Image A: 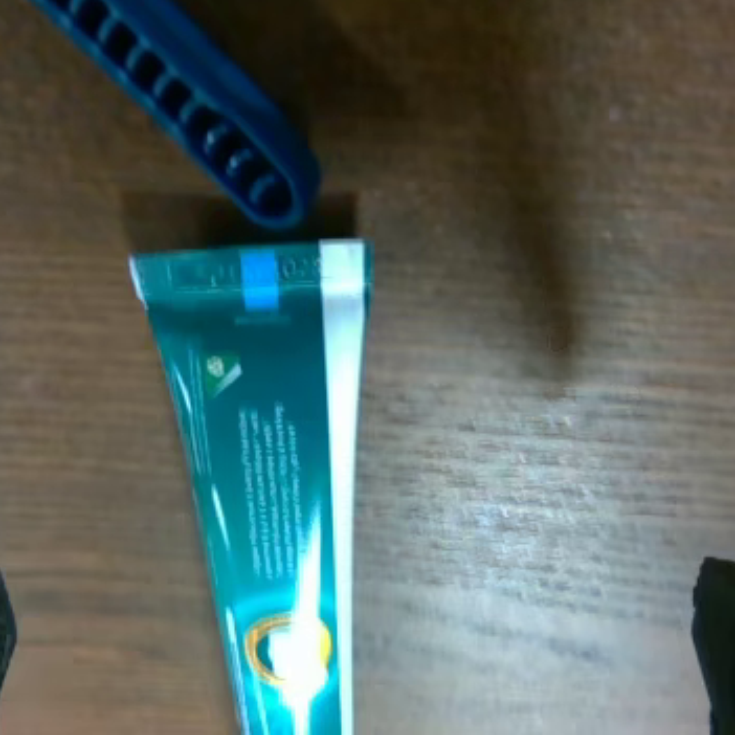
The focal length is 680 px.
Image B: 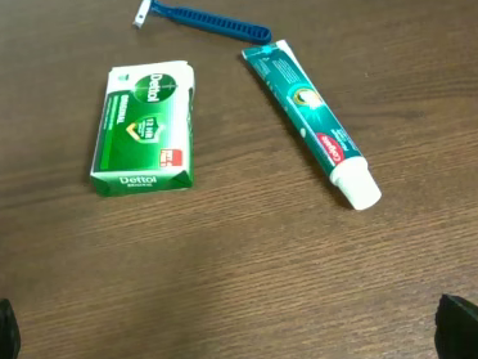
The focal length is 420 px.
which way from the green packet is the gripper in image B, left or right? right
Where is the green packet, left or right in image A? left
